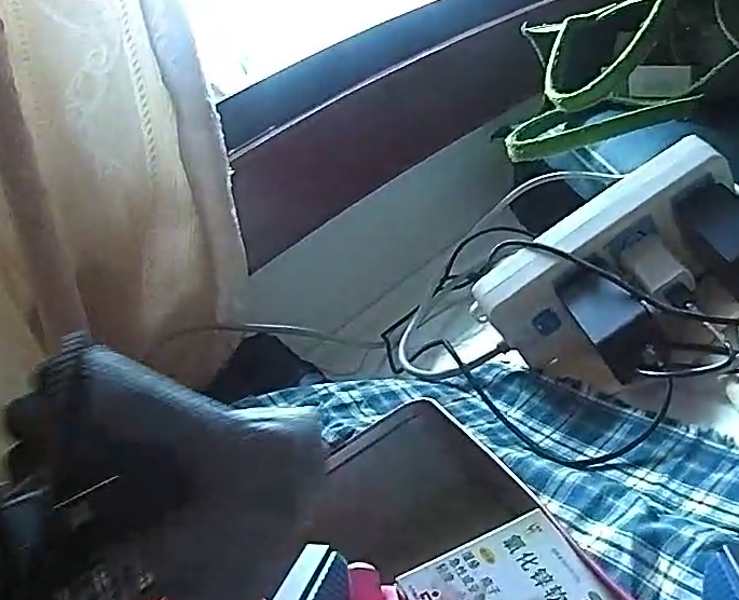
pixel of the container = <420, 436>
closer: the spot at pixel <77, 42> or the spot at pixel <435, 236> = the spot at pixel <77, 42>
